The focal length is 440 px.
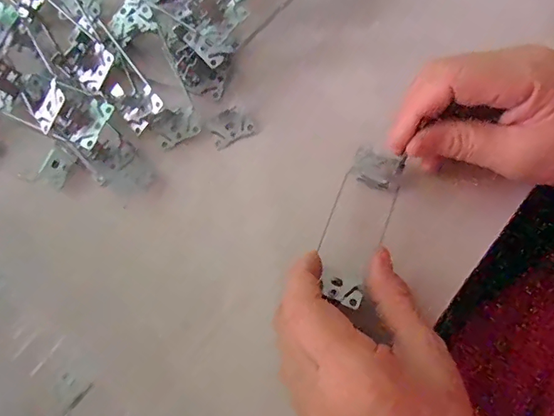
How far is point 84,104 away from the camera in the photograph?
0.973 ft

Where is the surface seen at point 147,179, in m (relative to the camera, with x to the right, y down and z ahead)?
(-0.092, -0.020, 0.310)

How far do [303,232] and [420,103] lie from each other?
0.108m

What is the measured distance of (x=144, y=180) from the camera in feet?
1.015

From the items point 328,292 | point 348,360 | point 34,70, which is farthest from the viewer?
point 34,70

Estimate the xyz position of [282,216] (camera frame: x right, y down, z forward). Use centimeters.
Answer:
(0.4, 0.6, 29.7)

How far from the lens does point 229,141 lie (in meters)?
0.313

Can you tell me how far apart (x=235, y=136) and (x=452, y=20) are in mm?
198

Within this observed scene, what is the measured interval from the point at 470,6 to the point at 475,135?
158 millimetres

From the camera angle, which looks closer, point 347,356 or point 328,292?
point 347,356

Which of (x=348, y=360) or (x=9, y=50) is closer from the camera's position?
(x=348, y=360)

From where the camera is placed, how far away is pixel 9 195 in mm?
297

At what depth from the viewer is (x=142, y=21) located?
320 mm

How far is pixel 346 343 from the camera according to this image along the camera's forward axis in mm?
215

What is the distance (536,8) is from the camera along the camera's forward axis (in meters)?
0.346

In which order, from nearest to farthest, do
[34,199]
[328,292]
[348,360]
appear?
[348,360], [328,292], [34,199]

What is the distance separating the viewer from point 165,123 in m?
0.317

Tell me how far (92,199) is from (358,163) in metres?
0.185

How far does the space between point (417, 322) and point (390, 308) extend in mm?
16

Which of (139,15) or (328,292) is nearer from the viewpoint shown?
(328,292)

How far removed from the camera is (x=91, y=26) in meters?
0.326

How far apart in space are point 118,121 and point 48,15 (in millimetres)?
110

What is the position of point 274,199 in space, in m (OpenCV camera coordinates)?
(-0.002, -0.006, 0.301)
